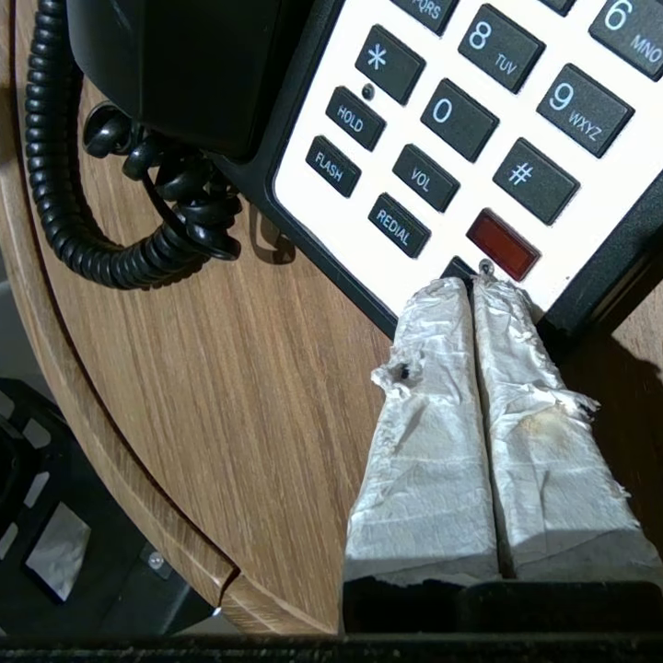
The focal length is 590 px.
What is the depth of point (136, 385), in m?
0.237
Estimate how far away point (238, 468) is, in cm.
21.5
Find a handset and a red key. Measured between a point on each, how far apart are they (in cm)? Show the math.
Handset: at (184, 63), depth ≈ 12.1 cm
Red key: at (503, 244), depth ≈ 11.8 cm
Offset in the image plane ≈ 7.6 cm
Depth offset = 12.1 − 11.8 = 0.3 cm
Distance = √(offset in the image plane² + depth offset²) = √(7.6² + 0.3²) = 7.6 cm
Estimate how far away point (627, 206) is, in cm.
10.4
